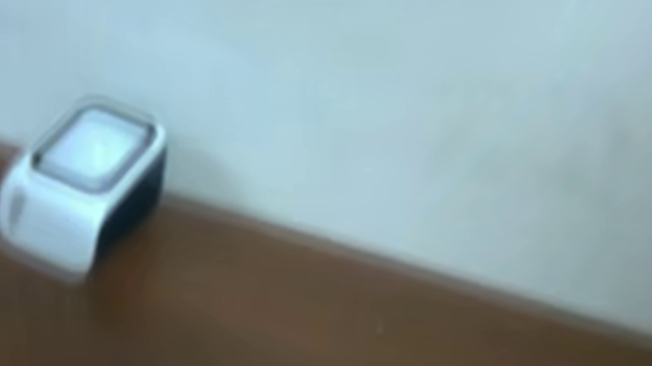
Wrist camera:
### What depth does the camera see point [105, 143] at, in millimeters?
637

### What distance is point [580, 162] from the camera at, in millimeters?
623

### Depth reading at point [24, 50], in millimeters?
697

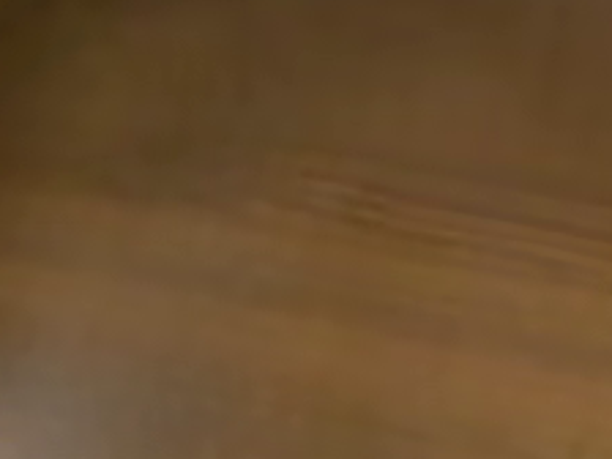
### What depth does the camera see point [610, 20] at, in millimeters?
500

### What distance is point [580, 129] from the camera at, in millimeters?
484

### Depth reading at point [331, 198], in millimeters?
528

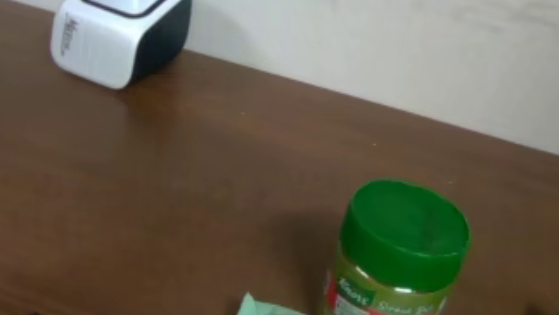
### What depth does the camera see point [71, 115] at, in millimeters?
479

### What distance is point [547, 279] from the camera at, in millimeters?
406

### Depth reading at point [402, 173], in millimeters?
501

